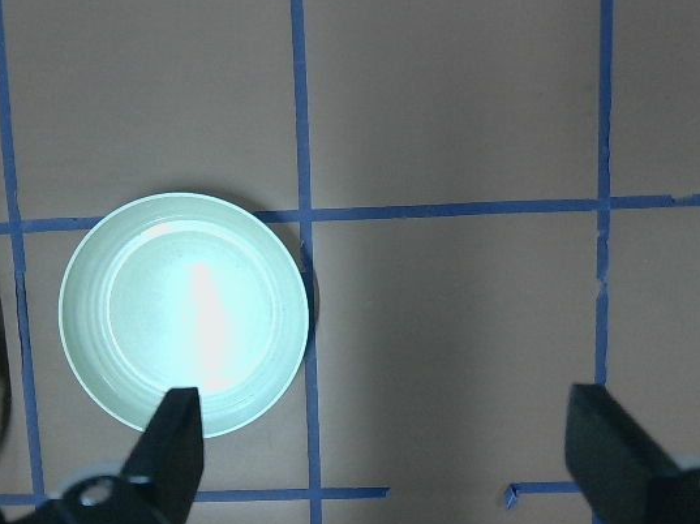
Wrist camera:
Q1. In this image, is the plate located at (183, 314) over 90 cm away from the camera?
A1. No.

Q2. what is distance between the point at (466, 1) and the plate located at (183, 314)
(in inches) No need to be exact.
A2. Just about 13 in.

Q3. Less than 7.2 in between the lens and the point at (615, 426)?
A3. Yes.

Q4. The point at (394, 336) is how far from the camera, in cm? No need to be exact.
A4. The point at (394, 336) sits about 50 cm away.

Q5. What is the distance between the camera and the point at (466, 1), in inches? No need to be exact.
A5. Maybe 19 in.

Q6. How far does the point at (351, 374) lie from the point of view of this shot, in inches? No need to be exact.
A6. 20 in, roughly.

